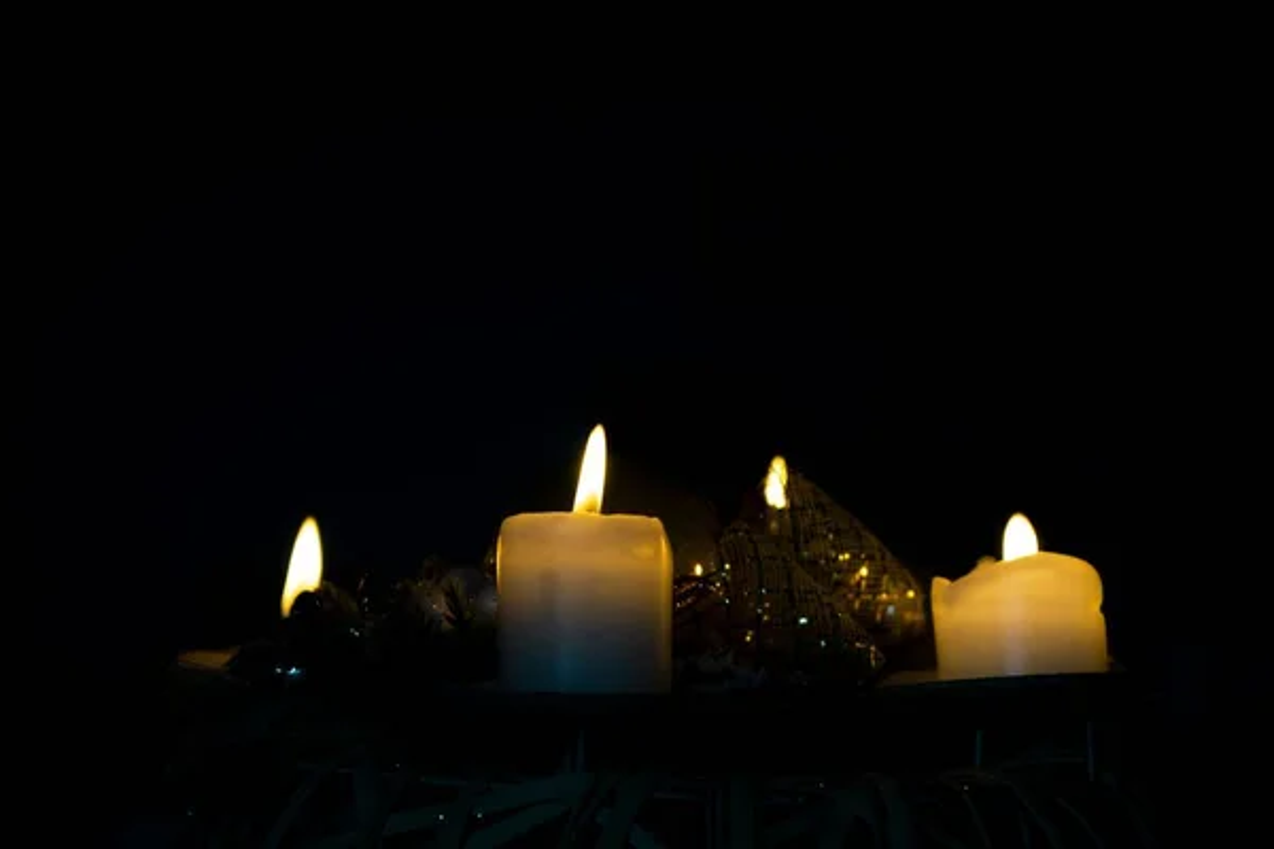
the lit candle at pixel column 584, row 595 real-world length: 10 cm
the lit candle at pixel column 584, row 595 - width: 7 cm
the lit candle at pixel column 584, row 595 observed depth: 69 cm
